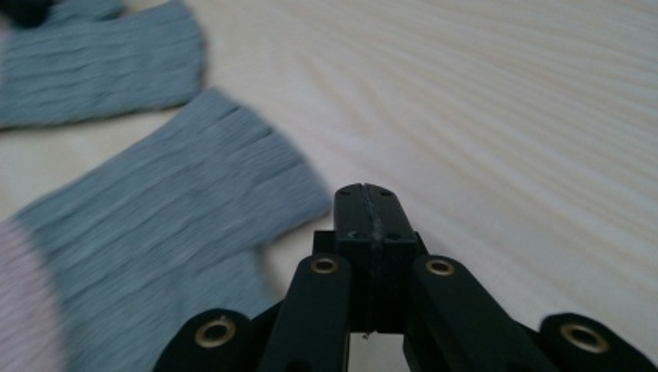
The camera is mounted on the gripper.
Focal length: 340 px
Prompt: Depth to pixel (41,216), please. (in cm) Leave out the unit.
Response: 14.7

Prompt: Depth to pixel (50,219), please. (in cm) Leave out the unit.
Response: 14.6

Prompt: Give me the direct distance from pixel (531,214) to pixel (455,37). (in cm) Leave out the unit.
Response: 11.2

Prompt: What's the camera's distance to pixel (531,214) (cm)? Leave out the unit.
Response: 13.5

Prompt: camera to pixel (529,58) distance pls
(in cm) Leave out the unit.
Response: 18.1

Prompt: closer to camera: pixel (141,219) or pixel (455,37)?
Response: pixel (141,219)

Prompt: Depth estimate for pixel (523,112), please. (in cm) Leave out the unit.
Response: 16.2

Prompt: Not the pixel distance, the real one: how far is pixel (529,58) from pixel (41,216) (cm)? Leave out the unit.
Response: 25.1

